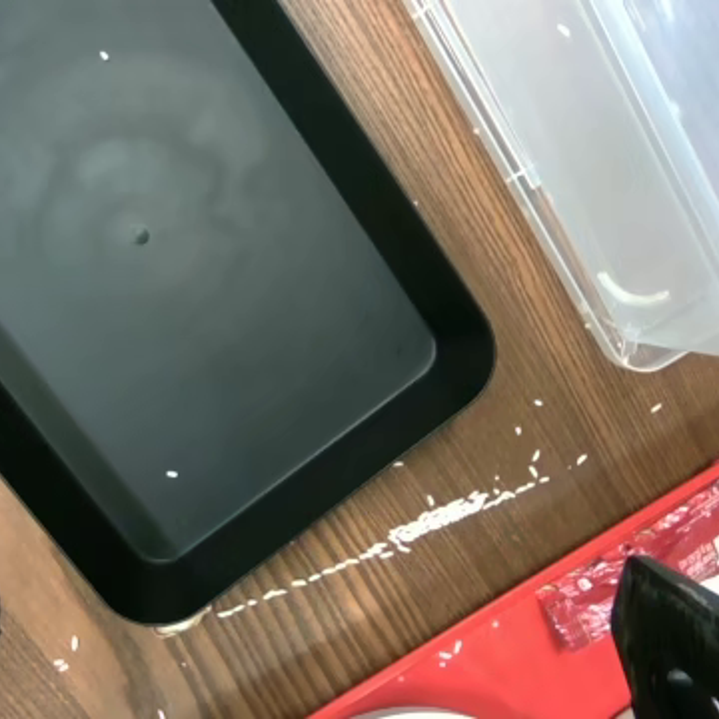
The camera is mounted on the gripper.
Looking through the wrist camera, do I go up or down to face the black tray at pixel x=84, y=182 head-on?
up
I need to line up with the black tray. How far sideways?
9.4 cm to the left
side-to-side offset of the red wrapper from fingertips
21.1 cm to the right
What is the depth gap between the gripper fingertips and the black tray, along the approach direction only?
approximately 20.9 cm
